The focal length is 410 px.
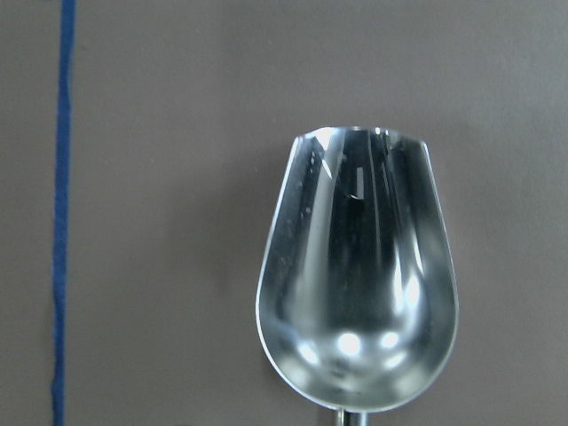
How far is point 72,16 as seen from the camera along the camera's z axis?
0.262 m

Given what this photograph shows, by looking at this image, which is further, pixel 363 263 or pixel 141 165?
pixel 141 165

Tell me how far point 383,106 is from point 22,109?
0.756 feet

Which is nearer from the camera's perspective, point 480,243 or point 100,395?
point 480,243

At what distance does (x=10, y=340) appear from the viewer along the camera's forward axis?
268 mm

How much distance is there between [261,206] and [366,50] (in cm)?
11.2

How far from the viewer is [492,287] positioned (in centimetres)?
23.7

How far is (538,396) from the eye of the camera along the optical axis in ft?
0.770

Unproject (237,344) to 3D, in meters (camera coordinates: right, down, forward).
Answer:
(-0.029, 0.082, 0.253)

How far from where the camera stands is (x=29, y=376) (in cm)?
26.7

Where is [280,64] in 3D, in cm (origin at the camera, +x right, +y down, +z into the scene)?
(-0.3, -8.9, 24.8)

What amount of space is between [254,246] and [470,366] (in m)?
0.145

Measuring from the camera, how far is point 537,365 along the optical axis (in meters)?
0.235

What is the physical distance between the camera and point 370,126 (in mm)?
243

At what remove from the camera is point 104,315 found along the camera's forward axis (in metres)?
0.261

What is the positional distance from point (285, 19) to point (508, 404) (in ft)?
0.859

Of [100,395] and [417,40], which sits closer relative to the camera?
[417,40]

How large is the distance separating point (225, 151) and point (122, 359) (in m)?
0.148

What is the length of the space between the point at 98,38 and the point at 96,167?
0.082 metres

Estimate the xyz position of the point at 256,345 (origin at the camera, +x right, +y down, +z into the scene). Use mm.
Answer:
(-18, 82, 252)

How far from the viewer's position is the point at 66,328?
264mm
